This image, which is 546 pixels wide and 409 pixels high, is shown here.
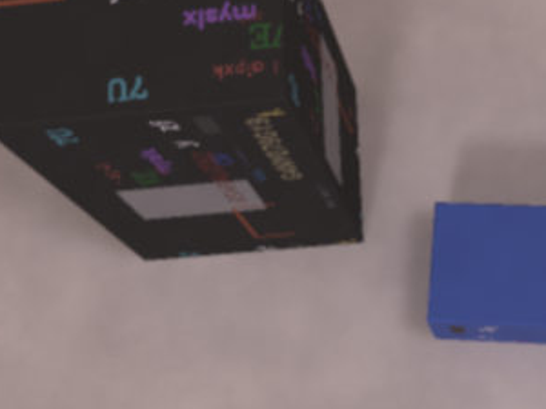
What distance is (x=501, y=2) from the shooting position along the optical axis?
532 millimetres

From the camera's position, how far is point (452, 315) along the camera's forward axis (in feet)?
1.51

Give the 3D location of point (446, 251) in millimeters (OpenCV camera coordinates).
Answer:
(64, 17, 469)

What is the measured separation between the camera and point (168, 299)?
524 mm

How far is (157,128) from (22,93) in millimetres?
40

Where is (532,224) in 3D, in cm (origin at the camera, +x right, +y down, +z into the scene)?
(9.6, 0.7, 46.5)

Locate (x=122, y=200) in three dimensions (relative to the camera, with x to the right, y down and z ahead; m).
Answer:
(-0.052, -0.001, 0.454)

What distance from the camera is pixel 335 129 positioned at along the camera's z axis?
46.1 cm

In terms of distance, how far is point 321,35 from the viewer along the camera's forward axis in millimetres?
447

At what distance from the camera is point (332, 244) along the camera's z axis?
0.51 m

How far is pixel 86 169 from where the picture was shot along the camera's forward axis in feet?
1.39

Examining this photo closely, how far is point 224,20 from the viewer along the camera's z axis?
38.0 centimetres

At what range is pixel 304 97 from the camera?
0.40 meters
